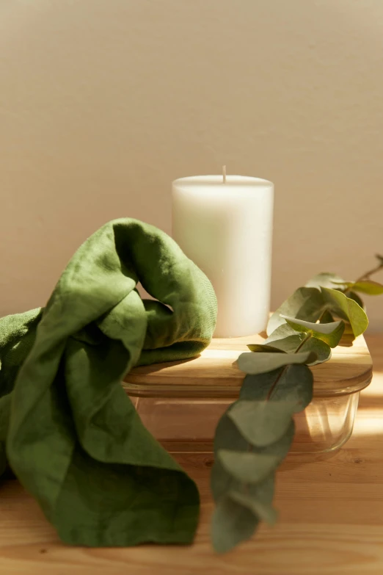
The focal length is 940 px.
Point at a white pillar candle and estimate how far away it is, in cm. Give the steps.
Pixel: (228, 243)
Edges: (210, 175), (252, 333)
Size in pixels = √((252 − 210)² + (333 − 175)²) = 163 px
Actual size ≈ 12.5 cm
Distance = focal length × actual size ÷ size in pixels = 940 × 12.5 ÷ 163 = 72.1 cm
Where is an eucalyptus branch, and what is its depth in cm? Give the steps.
Pixel: (277, 399)
Edges: (213, 544), (378, 255)
Size in pixels = √((378 − 213)² + (544 − 255)²) = 333 px
Actual size ≈ 21.7 cm
Distance = focal length × actual size ÷ size in pixels = 940 × 21.7 ÷ 333 = 61.3 cm
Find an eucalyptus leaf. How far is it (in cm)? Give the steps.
Pixel: (240, 442)
Edges: (216, 429), (291, 442)
Size in pixels = √((291 − 216)² + (442 − 429)²) = 76 px
Actual size ≈ 4.8 cm
Distance = focal length × actual size ÷ size in pixels = 940 × 4.8 ÷ 76 = 59.4 cm
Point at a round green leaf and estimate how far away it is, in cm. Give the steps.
Pixel: (271, 360)
Edges: (238, 364), (316, 356)
Size in pixels = √((316 − 238)² + (364 − 356)²) = 78 px
Actual size ≈ 5.3 cm
Distance = focal length × actual size ÷ size in pixels = 940 × 5.3 ÷ 78 = 63.9 cm
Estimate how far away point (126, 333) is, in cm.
61.7
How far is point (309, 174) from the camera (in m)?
0.871
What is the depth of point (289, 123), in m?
0.858
